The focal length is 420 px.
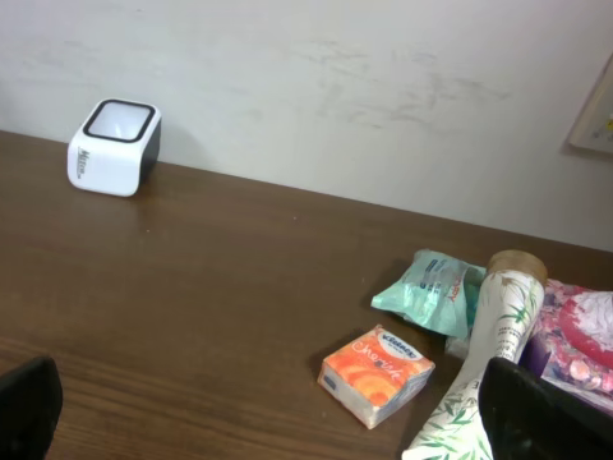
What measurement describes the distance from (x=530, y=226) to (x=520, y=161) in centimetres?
11.0

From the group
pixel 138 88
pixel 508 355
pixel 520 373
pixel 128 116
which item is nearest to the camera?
pixel 520 373

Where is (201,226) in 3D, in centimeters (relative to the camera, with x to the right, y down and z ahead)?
(-12.6, -0.4, 48.3)

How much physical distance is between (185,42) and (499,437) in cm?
59.2

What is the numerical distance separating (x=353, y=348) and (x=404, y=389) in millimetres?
46

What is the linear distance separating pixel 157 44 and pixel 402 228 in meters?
0.43

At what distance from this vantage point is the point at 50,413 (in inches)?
3.41

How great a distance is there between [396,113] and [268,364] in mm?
408

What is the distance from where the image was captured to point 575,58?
548 millimetres

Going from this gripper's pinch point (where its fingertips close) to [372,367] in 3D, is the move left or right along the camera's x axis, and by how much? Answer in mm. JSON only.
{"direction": "right", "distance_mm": 58}

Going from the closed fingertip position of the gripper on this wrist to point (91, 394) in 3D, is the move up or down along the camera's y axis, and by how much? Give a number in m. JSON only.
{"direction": "down", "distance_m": 0.076}

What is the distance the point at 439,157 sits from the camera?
0.62 m

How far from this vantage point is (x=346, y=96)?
1.911 ft

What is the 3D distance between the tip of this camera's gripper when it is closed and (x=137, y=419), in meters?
0.21

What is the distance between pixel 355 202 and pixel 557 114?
0.29 meters

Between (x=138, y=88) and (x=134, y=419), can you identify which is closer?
(x=134, y=419)

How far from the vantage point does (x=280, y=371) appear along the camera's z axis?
32.0cm

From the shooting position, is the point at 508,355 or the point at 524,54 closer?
the point at 508,355

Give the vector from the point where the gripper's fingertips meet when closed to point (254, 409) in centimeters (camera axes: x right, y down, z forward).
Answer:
(-2.6, 9.0, 19.1)

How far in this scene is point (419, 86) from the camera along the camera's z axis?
1.878ft

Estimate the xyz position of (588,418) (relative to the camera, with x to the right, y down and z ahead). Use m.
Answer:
(0.044, 0.030, 0.070)

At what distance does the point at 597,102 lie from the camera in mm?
570

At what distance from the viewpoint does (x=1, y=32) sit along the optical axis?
546mm

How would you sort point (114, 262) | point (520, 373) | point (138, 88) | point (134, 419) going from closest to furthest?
point (520, 373), point (134, 419), point (114, 262), point (138, 88)

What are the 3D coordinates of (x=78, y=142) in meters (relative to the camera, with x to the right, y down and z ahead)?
(-0.274, -0.105, 0.471)

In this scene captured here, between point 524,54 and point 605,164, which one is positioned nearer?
point 524,54

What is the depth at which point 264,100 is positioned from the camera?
0.59 meters
